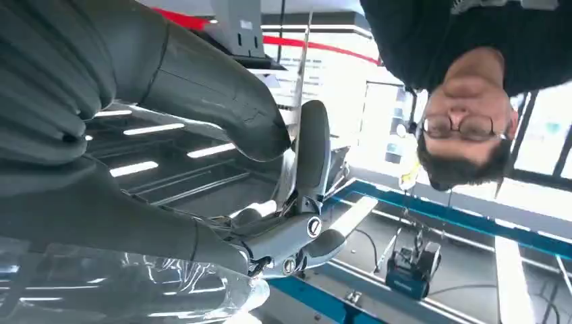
From the viewpoint of this photo, the surface at (238, 53) is 1.2 meters away.
Between the surface at (257, 15) and the surface at (338, 17), the nearer to the camera turns out to be the surface at (257, 15).
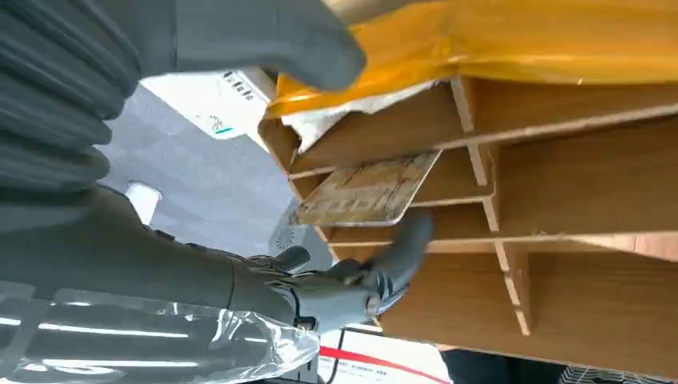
From the viewpoint of this photo, the surface at (257, 86) is 0.2 meters away.
Between the surface at (435, 225) and the patterned card at (368, 193), the nearer to the camera turns out to be the patterned card at (368, 193).
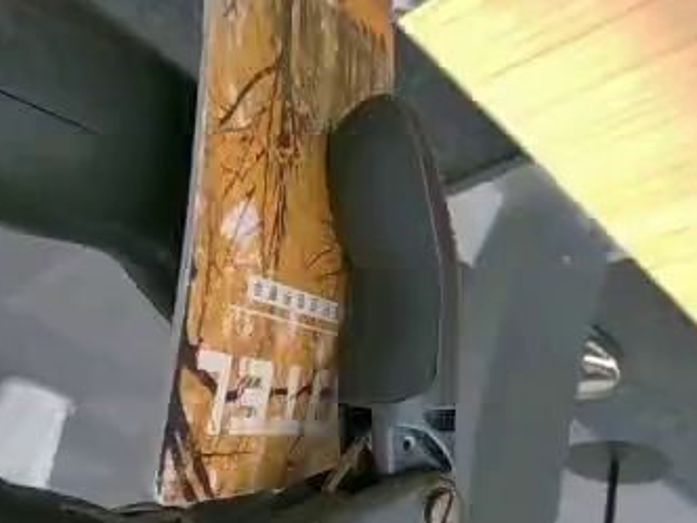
From the viewpoint of this photo, the surface at (469, 208) is 1.5 meters away.
Between the surface at (469, 24) and the surface at (30, 444), the nearer to the camera turns out to be the surface at (469, 24).
